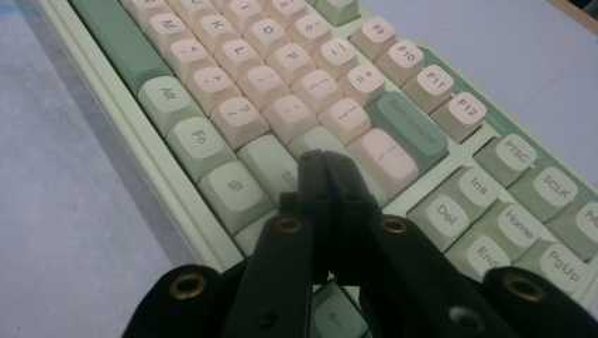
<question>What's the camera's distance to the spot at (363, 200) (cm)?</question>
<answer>About 7.6 centimetres.</answer>
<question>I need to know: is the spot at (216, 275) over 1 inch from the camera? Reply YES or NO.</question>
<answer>YES.</answer>
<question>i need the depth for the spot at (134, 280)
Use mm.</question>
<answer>About 109 millimetres.</answer>
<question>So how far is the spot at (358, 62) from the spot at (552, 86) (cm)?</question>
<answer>About 18.2 centimetres.</answer>
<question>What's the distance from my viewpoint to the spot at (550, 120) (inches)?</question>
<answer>About 8.1 inches.</answer>
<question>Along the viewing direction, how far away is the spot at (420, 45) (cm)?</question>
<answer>About 16.3 centimetres.</answer>
